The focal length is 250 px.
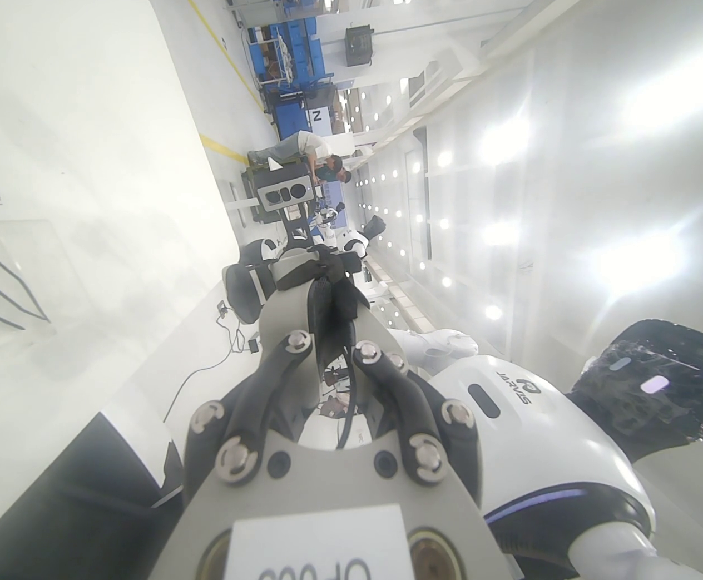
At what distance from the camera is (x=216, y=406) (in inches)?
2.89

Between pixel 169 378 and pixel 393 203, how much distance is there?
7.197 meters

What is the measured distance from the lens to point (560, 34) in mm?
3775

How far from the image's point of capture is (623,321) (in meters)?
3.679

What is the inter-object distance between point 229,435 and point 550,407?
0.507 metres

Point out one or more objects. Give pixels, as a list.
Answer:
- clear tray (36, 258)

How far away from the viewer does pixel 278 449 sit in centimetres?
6.2

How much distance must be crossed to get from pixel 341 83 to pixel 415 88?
1.787 meters

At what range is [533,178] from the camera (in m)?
4.364

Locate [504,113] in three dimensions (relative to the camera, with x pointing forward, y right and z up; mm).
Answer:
(4591, 2735, 3185)

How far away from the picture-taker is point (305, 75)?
192.49 inches

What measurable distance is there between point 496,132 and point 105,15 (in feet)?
19.466

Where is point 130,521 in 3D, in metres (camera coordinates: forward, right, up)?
(0.529, -0.490, -0.512)

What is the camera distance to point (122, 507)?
53.1 cm

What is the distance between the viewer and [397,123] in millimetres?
6276

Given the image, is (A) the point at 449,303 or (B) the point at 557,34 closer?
(B) the point at 557,34

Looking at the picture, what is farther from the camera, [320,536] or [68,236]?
[68,236]

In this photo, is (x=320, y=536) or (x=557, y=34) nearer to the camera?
(x=320, y=536)
